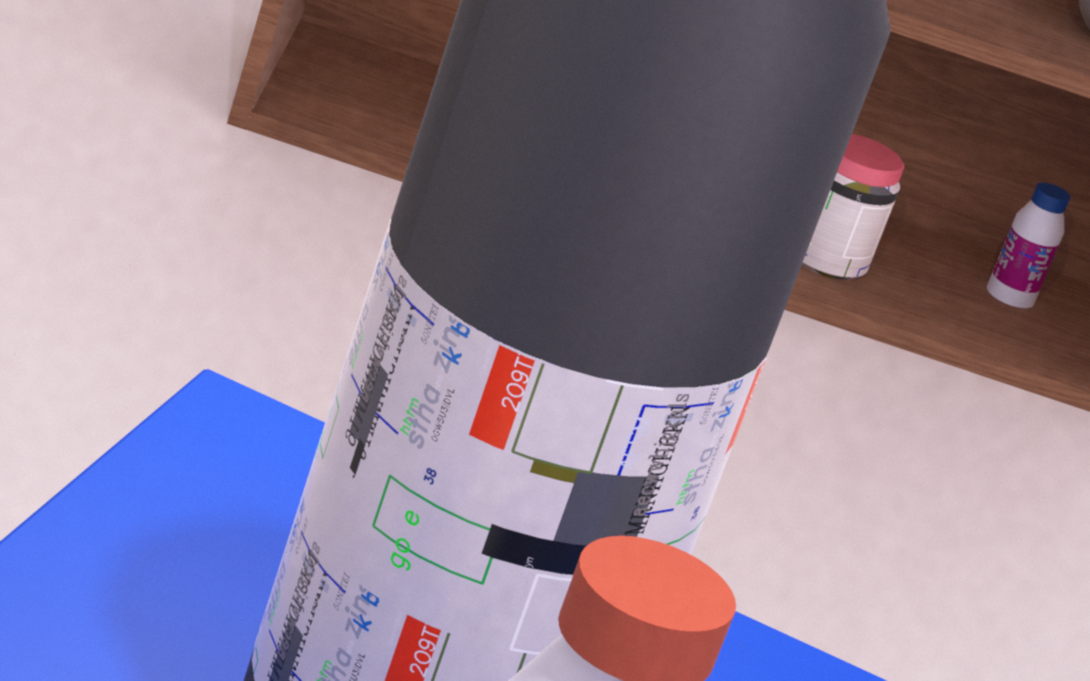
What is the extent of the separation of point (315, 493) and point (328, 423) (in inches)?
0.62

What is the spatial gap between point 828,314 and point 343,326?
1.504 ft

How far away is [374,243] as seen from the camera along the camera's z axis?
2.632m

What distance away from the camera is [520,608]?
732 mm

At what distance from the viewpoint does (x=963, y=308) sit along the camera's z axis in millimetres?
2827

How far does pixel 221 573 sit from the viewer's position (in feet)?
2.926

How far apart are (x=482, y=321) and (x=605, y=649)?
0.119 metres

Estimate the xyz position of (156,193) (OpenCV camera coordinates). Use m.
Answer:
(-0.298, -0.112, 2.593)

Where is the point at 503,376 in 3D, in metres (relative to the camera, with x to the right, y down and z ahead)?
(-0.009, 0.008, 0.709)

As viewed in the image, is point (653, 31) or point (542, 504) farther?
point (542, 504)

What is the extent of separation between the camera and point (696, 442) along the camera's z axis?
2.385 feet

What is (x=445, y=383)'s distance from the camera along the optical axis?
0.716 m

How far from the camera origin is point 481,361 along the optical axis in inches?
27.96

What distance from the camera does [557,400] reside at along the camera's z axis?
0.709 meters

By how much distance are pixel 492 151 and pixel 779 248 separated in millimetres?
64

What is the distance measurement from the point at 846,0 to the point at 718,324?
7.4 cm

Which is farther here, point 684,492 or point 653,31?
point 684,492

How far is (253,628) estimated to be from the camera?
34.39 inches

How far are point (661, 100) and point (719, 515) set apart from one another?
1752mm

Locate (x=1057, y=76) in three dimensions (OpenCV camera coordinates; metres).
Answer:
(0.400, -0.206, 2.645)
